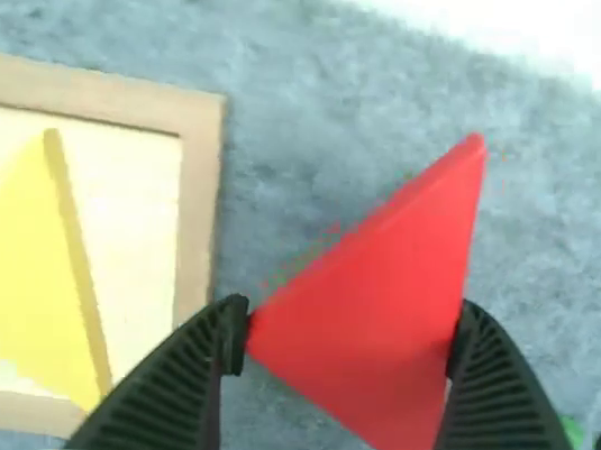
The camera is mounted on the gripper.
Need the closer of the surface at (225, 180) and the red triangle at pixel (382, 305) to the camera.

the red triangle at pixel (382, 305)

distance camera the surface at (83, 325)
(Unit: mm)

148 millimeters

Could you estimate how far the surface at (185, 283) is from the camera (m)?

0.142 meters

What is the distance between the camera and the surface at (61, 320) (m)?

0.148 meters

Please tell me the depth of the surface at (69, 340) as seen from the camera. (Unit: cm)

15.0 centimeters

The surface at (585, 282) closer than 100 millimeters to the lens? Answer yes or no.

no

